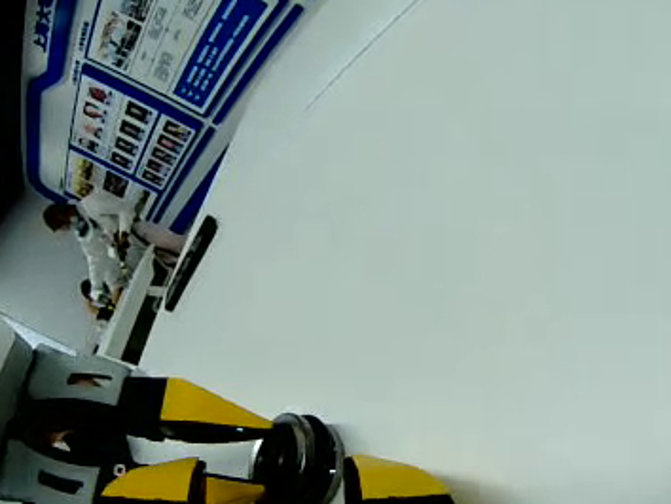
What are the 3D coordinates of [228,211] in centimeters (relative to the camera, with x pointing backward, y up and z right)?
(-55.8, 5.9, -15.2)

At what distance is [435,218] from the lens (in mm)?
168

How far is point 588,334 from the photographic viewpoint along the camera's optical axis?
88 millimetres

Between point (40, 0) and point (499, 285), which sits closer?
point (499, 285)

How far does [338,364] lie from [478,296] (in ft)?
0.244

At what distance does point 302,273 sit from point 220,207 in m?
0.420

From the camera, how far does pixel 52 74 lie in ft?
7.422

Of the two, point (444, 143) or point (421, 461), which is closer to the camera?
point (421, 461)

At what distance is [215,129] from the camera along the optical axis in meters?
2.684

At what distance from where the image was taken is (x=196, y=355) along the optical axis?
1.195 ft

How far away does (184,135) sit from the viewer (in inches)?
107.51

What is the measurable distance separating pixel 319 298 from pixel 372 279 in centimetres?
4.4

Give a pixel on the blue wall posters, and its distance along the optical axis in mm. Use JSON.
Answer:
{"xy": [203, 12], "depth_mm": 1924}

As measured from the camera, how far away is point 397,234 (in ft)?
0.613

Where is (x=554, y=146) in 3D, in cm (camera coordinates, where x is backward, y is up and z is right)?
(-12.6, 3.8, 8.0)

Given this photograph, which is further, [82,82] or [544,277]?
[82,82]

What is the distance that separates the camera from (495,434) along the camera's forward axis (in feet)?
0.317

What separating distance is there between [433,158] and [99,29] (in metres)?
2.737
